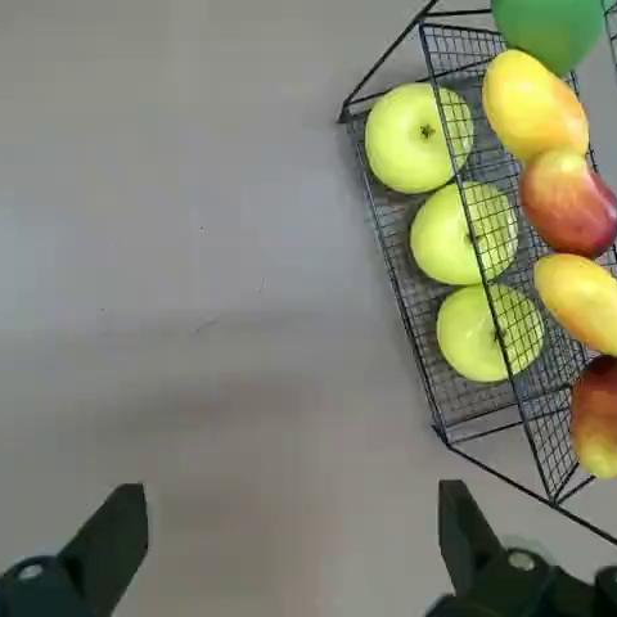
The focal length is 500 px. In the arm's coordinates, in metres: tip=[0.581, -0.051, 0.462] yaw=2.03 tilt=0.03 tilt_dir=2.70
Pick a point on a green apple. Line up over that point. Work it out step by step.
Green apple: at (441, 232)
Spot straight below the gripper: (309, 320)
Offset right in the image ≈ 0.135 m
Offset up in the image ≈ 0.099 m
Image right, in the arm's axes = (cos(yaw), sin(yaw)) = (cos(2.03), sin(2.03)) = (-0.443, 0.896)
Image up, in the arm's axes = (-sin(yaw), cos(yaw)) = (-0.896, -0.443)
Move = offset right × image right + offset up × image up = 0.135 × (-0.443, 0.896) + 0.099 × (-0.896, -0.443) = (-0.149, 0.077) m
Goal = tip + move = (0.581, -0.051) + (-0.149, 0.077) = (0.432, 0.026) m
Distance to move = √((-0.149)² + 0.077²) = 0.168 m
Lined up before the move (within 0.02 m)? 0.168 ≥ 0.02, so no
